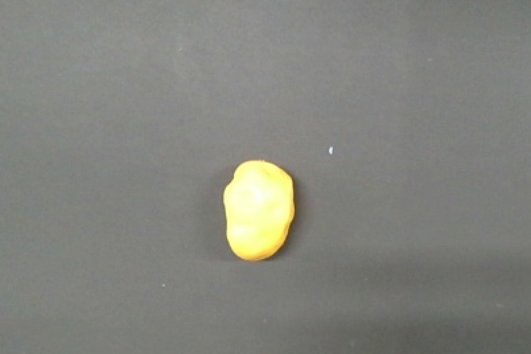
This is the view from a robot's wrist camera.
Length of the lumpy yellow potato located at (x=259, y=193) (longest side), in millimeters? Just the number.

92

